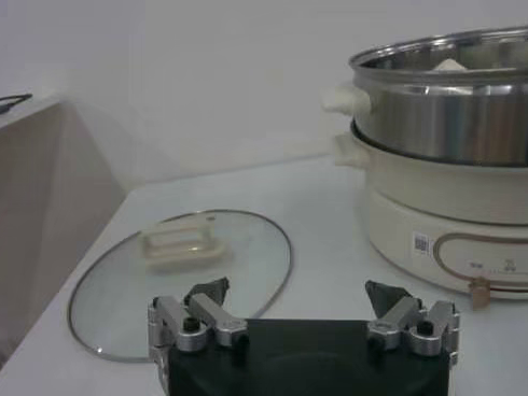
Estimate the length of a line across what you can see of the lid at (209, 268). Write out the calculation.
Real span ≈ 28.0 cm
Edges: (68, 325), (286, 238)
Span in the image = √((286 − 68)² + (325 − 238)²) = 235 px
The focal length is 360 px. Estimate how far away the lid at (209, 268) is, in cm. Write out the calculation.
Distance from the camera = focal length × real span / span in the image = 360 × 28.0 / 235 = 42.9 cm
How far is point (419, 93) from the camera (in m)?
0.280
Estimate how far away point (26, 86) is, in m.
0.657
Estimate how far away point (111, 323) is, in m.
0.394
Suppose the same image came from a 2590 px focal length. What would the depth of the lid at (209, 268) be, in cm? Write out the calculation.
Distance from the camera = focal length × real span / span in the image = 2590 × 28.0 / 235 = 308.6 cm
